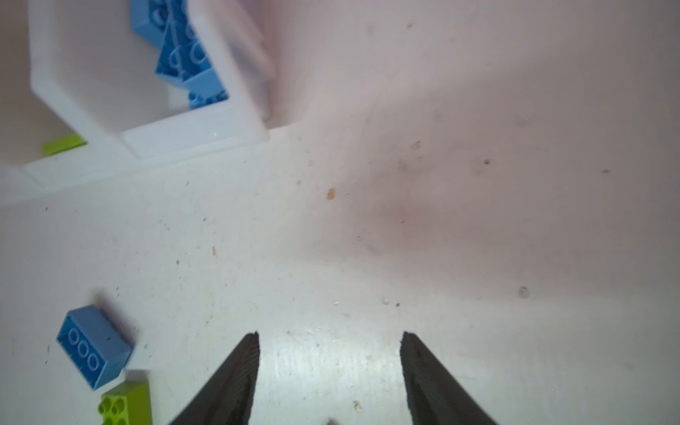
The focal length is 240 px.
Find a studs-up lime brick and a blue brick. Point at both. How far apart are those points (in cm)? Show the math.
Studs-up lime brick: at (126, 402), depth ~ 20.0 cm
Blue brick: at (95, 347), depth ~ 20.6 cm
Offset in the image plane ~ 5.1 cm
Depth offset = 20.6 - 20.0 = 0.6 cm
Straight-line distance = sqrt(offset in the image plane**2 + depth offset**2) = sqrt(5.1**2 + 0.6**2) = 5.1 cm
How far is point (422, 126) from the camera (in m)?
0.153
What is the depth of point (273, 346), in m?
0.181
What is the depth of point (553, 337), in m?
0.131
